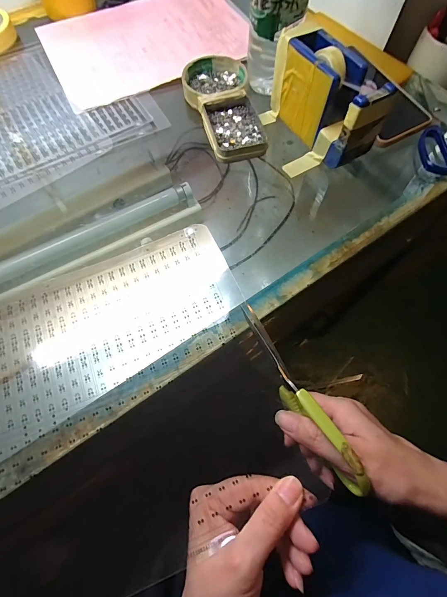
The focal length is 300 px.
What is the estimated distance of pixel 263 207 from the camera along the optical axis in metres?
0.539

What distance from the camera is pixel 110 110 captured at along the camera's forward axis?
39.0 centimetres

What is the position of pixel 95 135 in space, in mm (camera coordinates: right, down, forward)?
(-156, -199, 372)

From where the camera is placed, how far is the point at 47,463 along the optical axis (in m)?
0.230

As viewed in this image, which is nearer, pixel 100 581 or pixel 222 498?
pixel 222 498

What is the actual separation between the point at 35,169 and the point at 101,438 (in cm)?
39.6

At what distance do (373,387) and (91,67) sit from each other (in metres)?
1.096

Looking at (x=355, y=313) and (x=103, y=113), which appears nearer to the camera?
(x=103, y=113)

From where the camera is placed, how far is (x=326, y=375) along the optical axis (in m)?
1.019

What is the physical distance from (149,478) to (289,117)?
578 millimetres

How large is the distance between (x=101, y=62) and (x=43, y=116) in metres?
0.124

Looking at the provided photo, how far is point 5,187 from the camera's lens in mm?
337

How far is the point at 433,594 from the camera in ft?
0.636

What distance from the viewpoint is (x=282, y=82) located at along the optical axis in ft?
1.131

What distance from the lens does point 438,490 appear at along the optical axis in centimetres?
21.6

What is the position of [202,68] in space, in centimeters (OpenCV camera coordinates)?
(-2.8, -30.5, 40.4)

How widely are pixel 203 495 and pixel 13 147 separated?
0.424m

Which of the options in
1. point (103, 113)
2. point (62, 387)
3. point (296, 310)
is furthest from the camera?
point (296, 310)

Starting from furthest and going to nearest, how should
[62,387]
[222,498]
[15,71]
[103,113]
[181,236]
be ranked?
[15,71], [103,113], [181,236], [62,387], [222,498]

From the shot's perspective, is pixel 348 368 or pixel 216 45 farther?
pixel 348 368

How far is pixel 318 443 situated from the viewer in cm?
22.1

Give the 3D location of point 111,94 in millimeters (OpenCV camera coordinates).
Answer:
(-148, -270, 403)

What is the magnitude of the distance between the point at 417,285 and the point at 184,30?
1012mm
